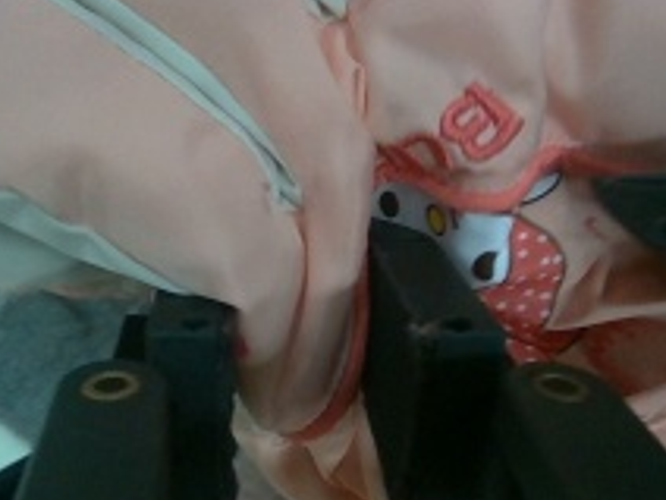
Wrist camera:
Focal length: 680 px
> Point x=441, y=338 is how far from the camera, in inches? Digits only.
2.6
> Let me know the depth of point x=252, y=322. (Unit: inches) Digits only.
3.0
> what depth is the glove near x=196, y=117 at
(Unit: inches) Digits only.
2.8
